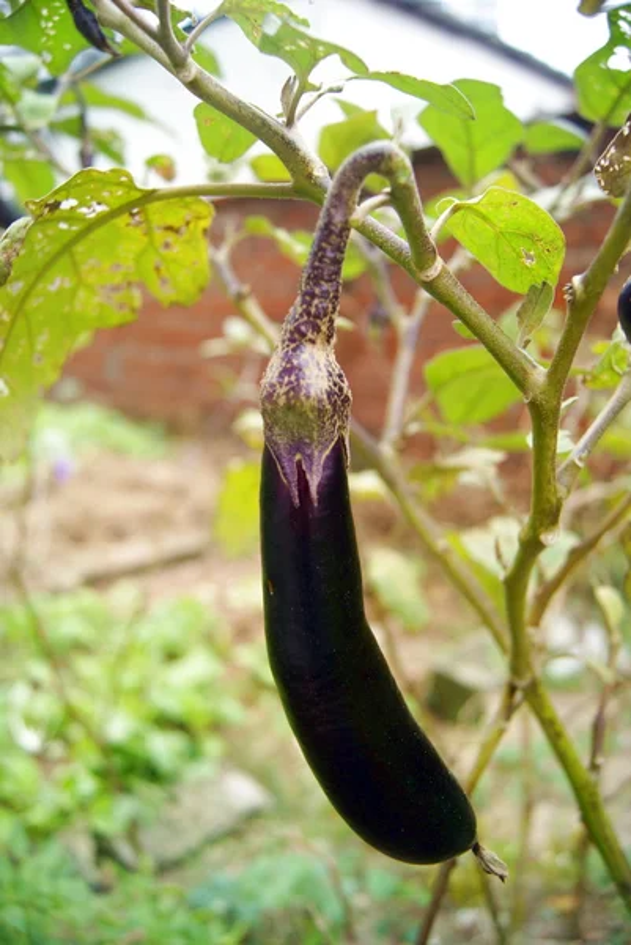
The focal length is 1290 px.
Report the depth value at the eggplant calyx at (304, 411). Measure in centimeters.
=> 42.5
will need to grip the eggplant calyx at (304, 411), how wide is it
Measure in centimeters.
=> 2.9
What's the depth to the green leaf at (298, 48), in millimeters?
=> 462
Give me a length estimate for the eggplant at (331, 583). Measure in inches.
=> 9.2
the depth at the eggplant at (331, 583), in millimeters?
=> 441
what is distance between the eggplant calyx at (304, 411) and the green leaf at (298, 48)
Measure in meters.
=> 0.137
